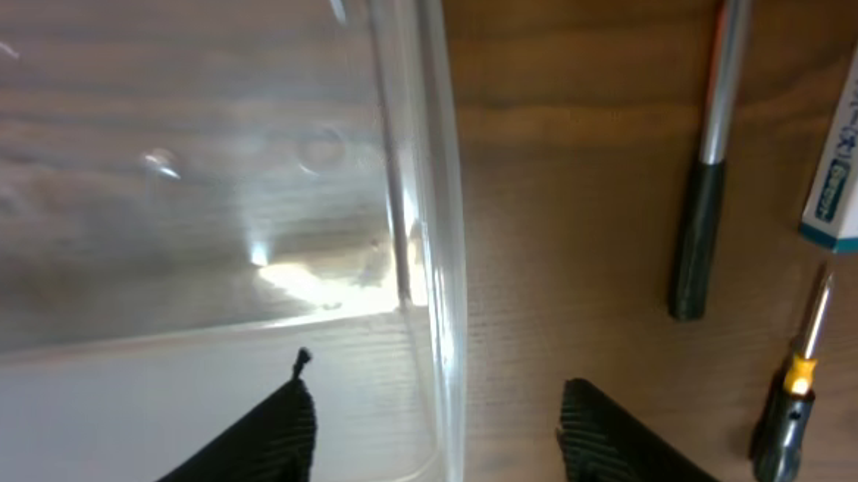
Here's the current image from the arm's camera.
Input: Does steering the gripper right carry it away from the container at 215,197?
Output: Yes.
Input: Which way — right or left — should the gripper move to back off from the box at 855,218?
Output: Left.
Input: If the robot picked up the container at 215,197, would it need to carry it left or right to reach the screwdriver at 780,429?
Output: Right.
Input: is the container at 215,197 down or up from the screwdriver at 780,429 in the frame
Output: Up.
